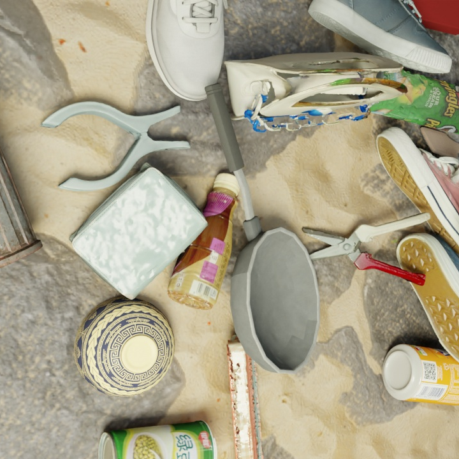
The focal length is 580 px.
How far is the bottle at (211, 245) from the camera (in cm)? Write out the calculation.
Endpoints: (231, 174), (187, 306)
Actual span ≈ 16.7 cm
Span in the image = √((231 − 187)² + (306 − 174)²) = 139 px
Distance = focal length × actual span / span in the image = 580 × 16.7 / 139 = 69.7 cm
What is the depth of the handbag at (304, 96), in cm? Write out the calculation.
Endpoints: (230, 104), (403, 83)
Actual span ≈ 20.7 cm
Span in the image = √((403 − 230)² + (104 − 83)²) = 174 px
Distance = focal length × actual span / span in the image = 580 × 20.7 / 174 = 69.0 cm
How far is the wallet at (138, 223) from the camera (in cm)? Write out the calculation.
Endpoints: (96, 273), (181, 188)
Actual span ≈ 13.5 cm
Span in the image = √((181 − 96)² + (273 − 188)²) = 120 px
Distance = focal length × actual span / span in the image = 580 × 13.5 / 120 = 65.2 cm
